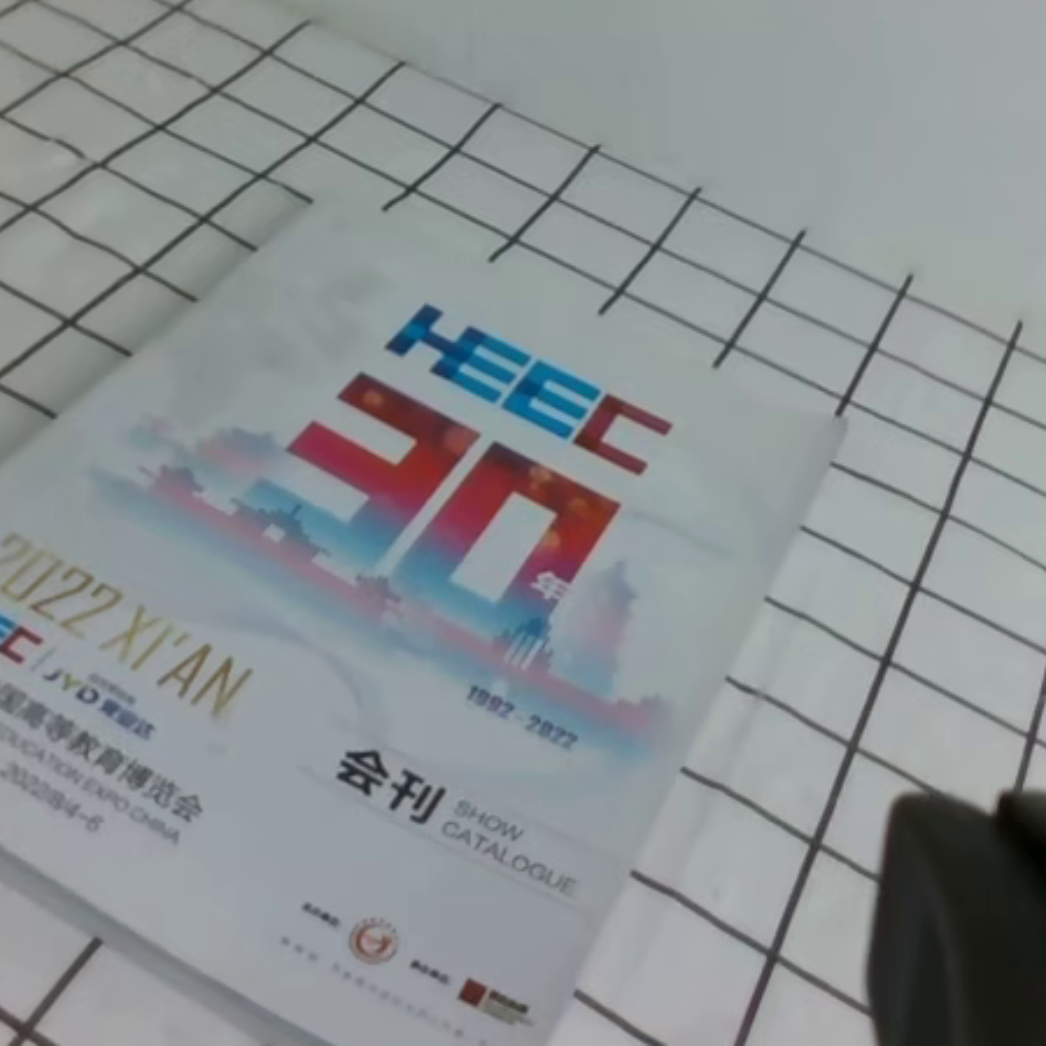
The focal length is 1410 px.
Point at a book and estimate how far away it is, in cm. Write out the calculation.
Location: (311, 604)
Endpoints: (5, 460), (670, 786)
Apparent size = √((670 − 5)² + (786 − 460)²) = 741 px
Physical size ≈ 21.1 cm
Depth = focal length × physical size ÷ apparent size = 1410 × 21.1 ÷ 741 = 40.1 cm
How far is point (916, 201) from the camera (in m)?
0.566
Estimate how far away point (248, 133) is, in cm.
56.8
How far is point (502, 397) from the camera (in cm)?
47.7
